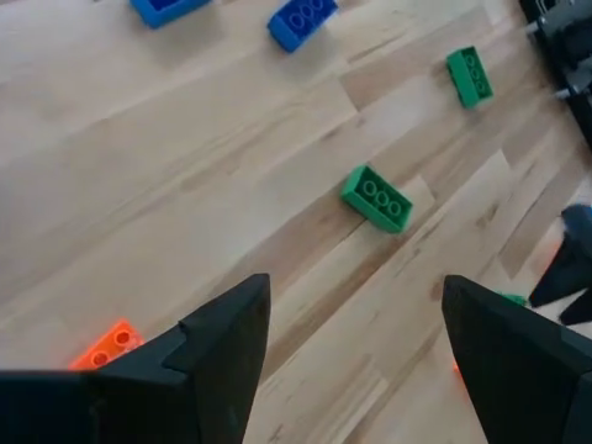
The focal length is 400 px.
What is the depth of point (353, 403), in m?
0.348
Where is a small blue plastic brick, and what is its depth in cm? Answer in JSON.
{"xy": [292, 30], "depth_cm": 34.2}
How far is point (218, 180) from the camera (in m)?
0.313
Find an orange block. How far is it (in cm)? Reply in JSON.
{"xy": [122, 339], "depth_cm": 24.6}
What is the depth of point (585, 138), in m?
0.625
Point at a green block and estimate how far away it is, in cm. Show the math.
Position in the image: (371, 196)
Opposite edges: (349, 177), (406, 225)
Size in the image = √((406 − 349)² + (225 − 177)²) = 75 px
Actual size ≈ 7.1 cm
Distance = focal length × actual size / size in the image = 400 × 7.1 / 75 = 37.9 cm
